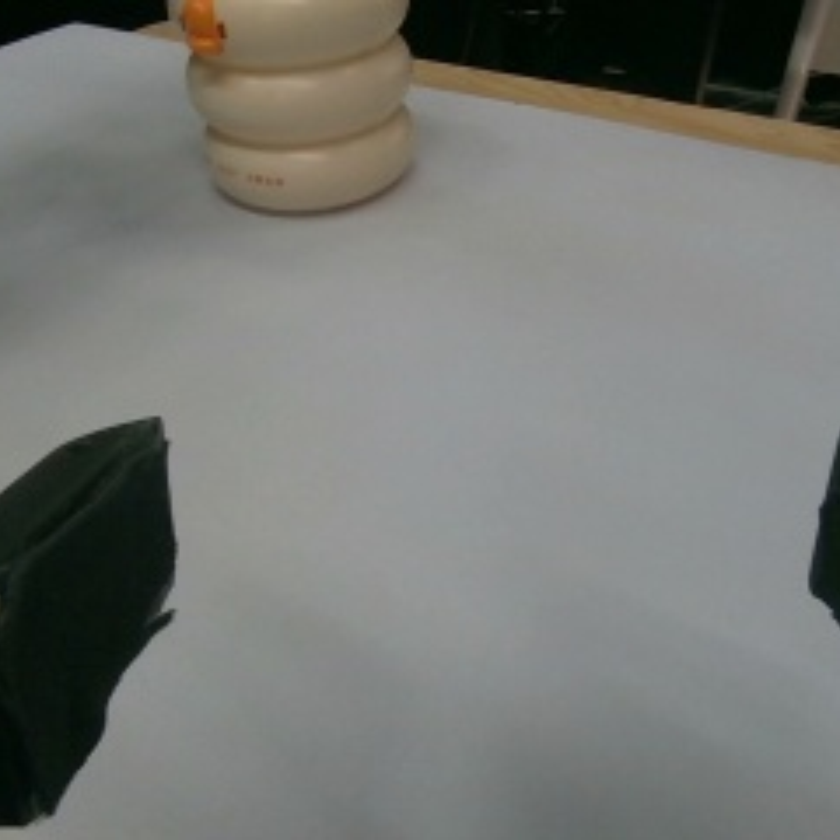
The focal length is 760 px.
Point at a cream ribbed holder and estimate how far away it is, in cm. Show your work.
Location: (299, 61)
Endpoints: (197, 106), (404, 106)
Size in the image = 404 - 197 = 207 px
Real size ≈ 9.0 cm
Depth = focal length × real size / size in the image = 760 × 9.0 / 207 = 33.0 cm
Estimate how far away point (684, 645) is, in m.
0.18
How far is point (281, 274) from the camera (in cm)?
31.5
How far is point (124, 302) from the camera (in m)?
0.30
